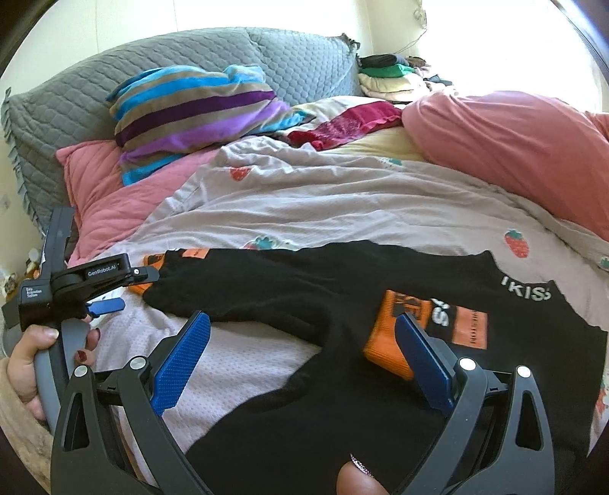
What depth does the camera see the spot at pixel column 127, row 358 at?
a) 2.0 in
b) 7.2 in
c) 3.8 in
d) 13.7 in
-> b
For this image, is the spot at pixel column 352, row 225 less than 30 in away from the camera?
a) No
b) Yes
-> b
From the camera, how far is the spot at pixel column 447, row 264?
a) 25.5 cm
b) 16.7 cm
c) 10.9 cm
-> a
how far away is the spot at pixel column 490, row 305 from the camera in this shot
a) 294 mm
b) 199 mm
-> b
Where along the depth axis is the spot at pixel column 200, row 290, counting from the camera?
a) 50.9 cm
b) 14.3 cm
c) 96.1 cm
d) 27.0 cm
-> d
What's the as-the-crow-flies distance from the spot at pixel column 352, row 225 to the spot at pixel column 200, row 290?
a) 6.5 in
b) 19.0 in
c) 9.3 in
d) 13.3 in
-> c
